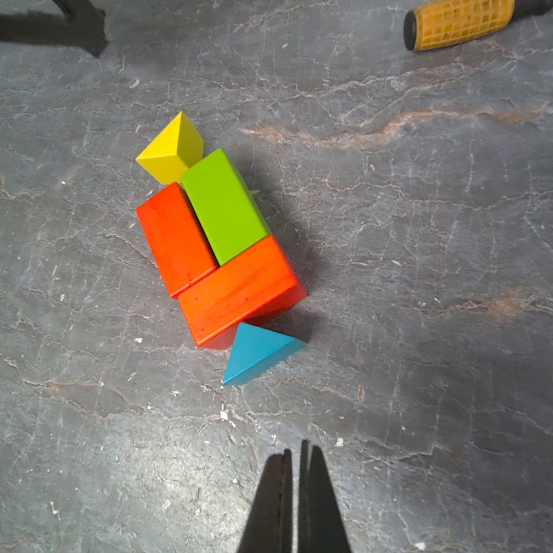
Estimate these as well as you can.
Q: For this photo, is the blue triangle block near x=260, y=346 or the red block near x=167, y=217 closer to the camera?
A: the blue triangle block
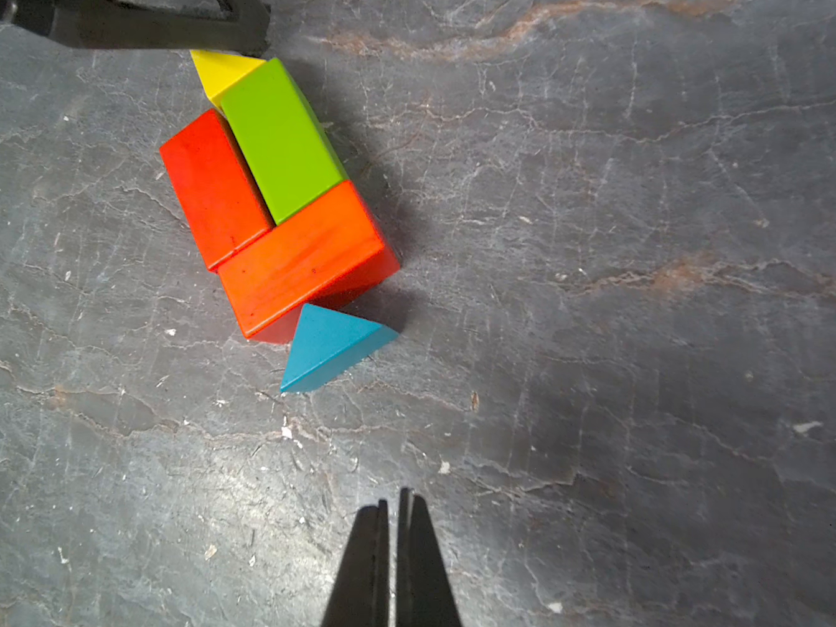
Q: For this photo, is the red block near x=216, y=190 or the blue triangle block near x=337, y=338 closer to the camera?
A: the blue triangle block
